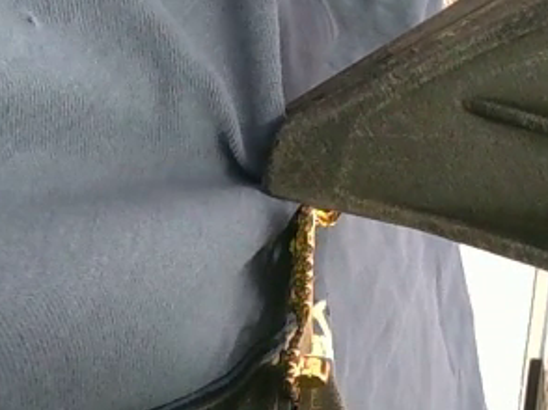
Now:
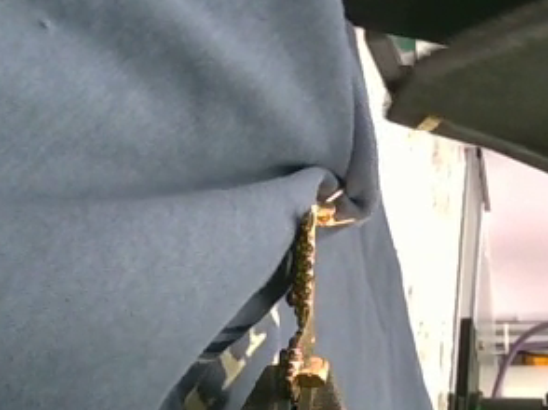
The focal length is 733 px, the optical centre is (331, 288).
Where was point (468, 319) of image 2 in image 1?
[538, 360]
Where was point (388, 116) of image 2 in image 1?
moved
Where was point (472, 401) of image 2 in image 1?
out of view
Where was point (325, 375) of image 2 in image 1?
on the gripper
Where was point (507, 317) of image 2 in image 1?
out of view
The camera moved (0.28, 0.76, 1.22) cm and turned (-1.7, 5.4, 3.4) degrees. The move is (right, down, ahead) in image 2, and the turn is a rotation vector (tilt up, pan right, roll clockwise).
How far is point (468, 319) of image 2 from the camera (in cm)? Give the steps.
In image 1: (538, 360)
Lens distortion: small
Corrected for the turn = (538, 360) rotated by (1.7, -5.4, -3.4) degrees = (468, 327)
Shift in y = 327 - 319 = 8 px, too small to triangulate
Depth ≈ 63.4 cm
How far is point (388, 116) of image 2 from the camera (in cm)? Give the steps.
In image 1: it moved, so can't triangulate
Depth ≈ 14.9 cm
